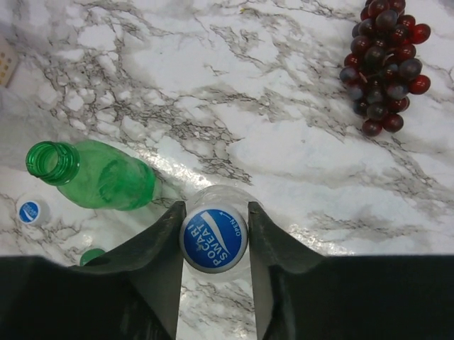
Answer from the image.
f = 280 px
A time-of-flight sensor at the camera times light round trips. Which gives the shorter round trip: the green bottle at (96, 176) or the white cap at (213, 234)?
A) the white cap B) the green bottle
A
Passing an item from the spot of the green bottle at (96, 176) to the spot of the white cap at (213, 234), which image direction does it move: left or right?
A) left B) right
B
Which of the white cap at (213, 234) or the green bottle at (96, 176) survives longer if the picture is cropped downward from its top?
A) the white cap B) the green bottle
A
Which side of the green bottle at (96, 176) is the midpoint between the white cap at (213, 234) and the green bottle at (96, 176), left or right?
A) right B) left
A
If you slide a card upward over the picture from the bottom, which of the green bottle at (96, 176) or the white cap at (213, 234) disappears later?
A) the green bottle B) the white cap
A
